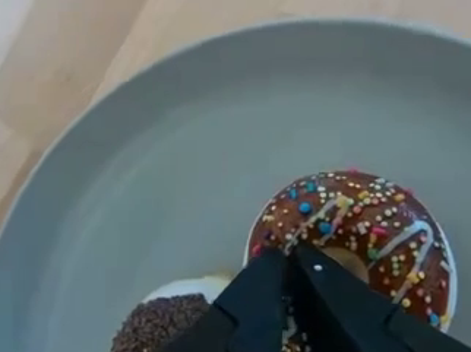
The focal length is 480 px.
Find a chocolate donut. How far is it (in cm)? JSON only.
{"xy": [344, 211], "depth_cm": 11.0}
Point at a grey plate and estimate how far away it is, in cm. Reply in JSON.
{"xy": [288, 100], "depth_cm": 13.3}
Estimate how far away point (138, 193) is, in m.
0.143
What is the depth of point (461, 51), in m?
0.114
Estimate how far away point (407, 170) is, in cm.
12.3
